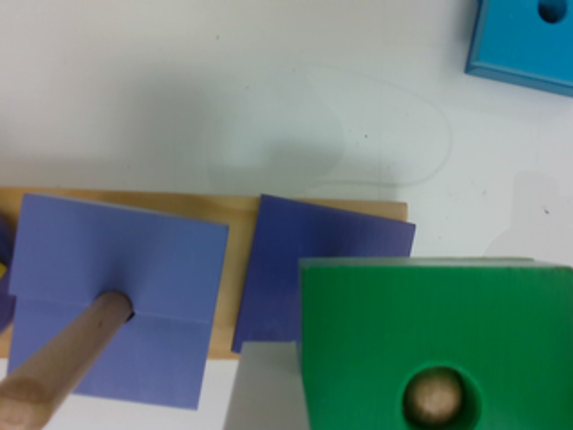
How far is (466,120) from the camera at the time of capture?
0.311 m

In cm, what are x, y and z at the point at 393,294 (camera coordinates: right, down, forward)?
(2.0, 1.6, 10.7)

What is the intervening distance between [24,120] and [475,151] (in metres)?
0.245

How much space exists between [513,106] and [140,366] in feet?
0.788

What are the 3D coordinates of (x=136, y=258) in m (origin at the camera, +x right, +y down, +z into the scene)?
(-0.058, 0.017, 0.211)

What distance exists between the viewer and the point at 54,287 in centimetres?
20.9

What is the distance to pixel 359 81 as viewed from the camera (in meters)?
0.304

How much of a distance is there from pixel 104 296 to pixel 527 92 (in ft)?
0.823

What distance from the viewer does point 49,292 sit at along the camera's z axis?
20.9 centimetres

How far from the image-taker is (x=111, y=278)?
0.210 meters

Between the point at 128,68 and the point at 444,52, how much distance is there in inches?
6.82

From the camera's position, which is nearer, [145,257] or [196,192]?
[145,257]

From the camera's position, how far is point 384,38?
0.998 ft

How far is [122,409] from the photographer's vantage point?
0.991 feet

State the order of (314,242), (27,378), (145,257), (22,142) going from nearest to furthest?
(27,378) < (145,257) < (314,242) < (22,142)

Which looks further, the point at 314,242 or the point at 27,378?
the point at 314,242

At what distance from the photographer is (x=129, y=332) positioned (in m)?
0.220

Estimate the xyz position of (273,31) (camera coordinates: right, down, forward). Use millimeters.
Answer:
(-8, -99, 299)

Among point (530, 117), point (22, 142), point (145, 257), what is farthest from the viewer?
point (530, 117)

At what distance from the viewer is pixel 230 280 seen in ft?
0.928

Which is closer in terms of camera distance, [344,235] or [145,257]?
[145,257]

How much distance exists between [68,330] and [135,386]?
71 mm
